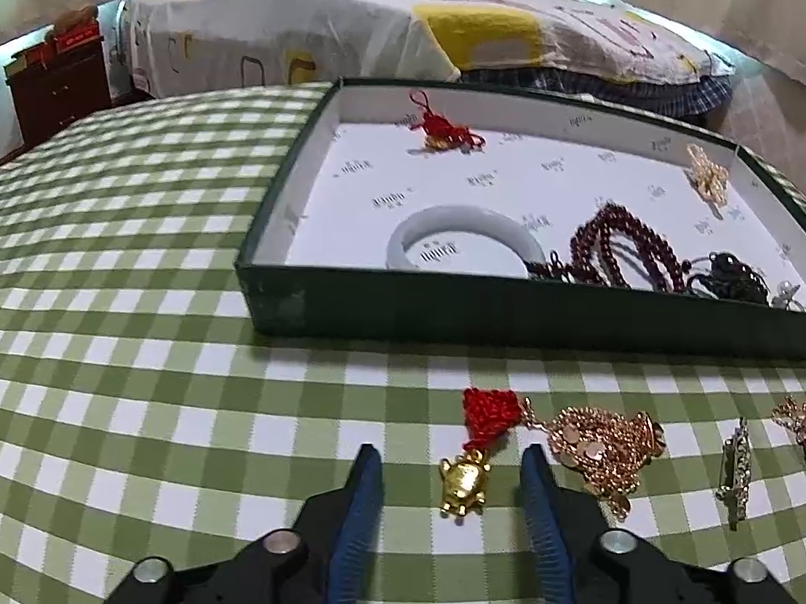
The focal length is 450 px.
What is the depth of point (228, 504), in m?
0.117
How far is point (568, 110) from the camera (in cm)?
29.2
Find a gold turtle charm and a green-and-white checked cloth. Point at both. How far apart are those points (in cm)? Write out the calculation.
Gold turtle charm: pixel (463, 476), depth ≈ 13.0 cm
Green-and-white checked cloth: pixel (79, 397), depth ≈ 12.9 cm
Difference across the image ≈ 14.9 cm
Depth difference = 13.0 - 12.9 = 0.1 cm
Total distance = √(difference across the image² + depth difference²) = √(14.9² + 0.1²) = 14.9 cm
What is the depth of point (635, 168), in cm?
29.7
